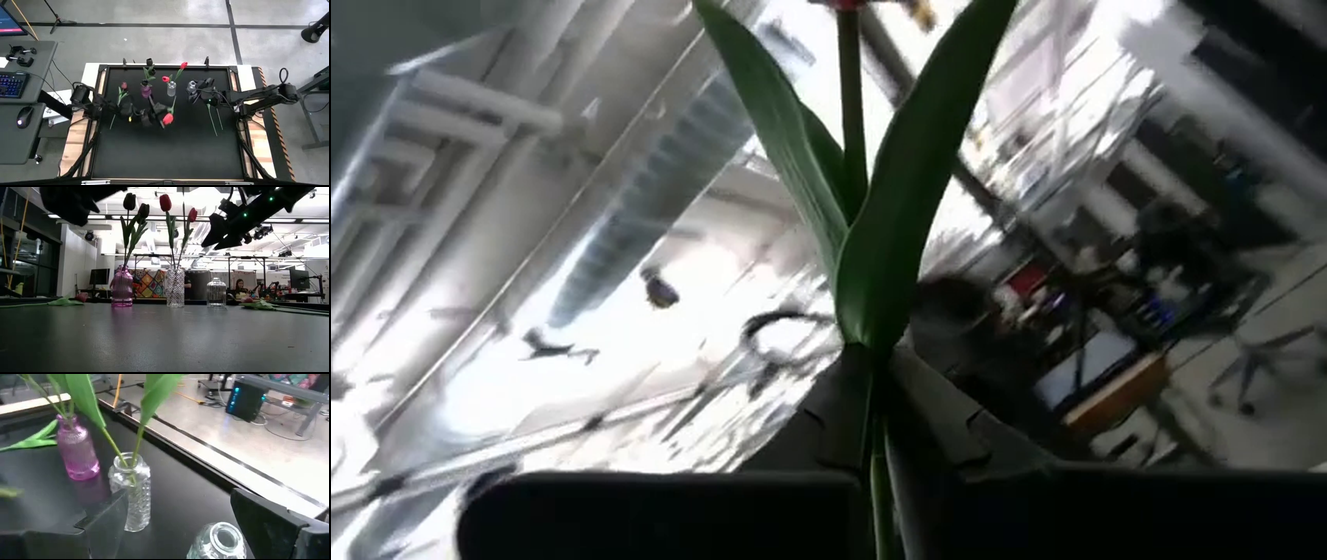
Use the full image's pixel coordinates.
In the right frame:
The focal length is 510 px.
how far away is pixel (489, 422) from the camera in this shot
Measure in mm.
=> It's 3198 millimeters away.
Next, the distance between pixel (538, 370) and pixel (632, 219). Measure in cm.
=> Roughly 132.8 centimeters.
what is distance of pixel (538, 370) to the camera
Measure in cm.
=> About 318.1 centimeters.
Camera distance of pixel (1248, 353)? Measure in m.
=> I'd estimate 2.913 meters.
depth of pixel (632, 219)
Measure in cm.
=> Its depth is about 263.7 centimeters.
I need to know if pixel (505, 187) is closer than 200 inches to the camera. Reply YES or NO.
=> YES
